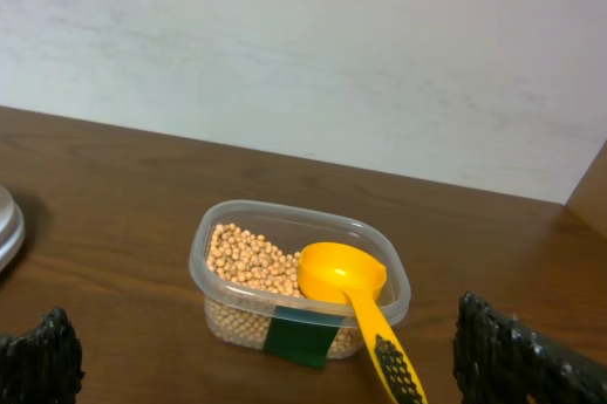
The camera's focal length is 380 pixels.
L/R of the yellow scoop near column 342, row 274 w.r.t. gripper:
Right.
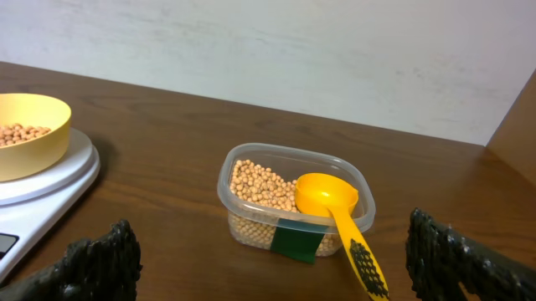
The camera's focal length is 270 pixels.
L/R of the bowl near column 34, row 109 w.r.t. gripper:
Left.
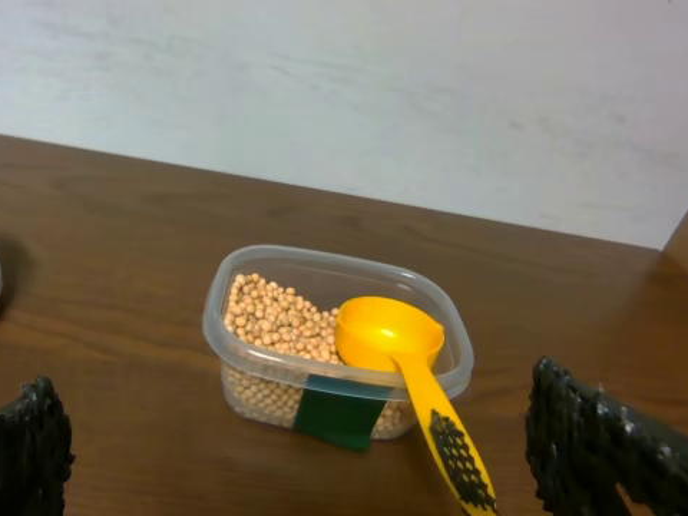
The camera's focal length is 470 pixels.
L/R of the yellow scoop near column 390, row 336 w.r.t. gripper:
Right.
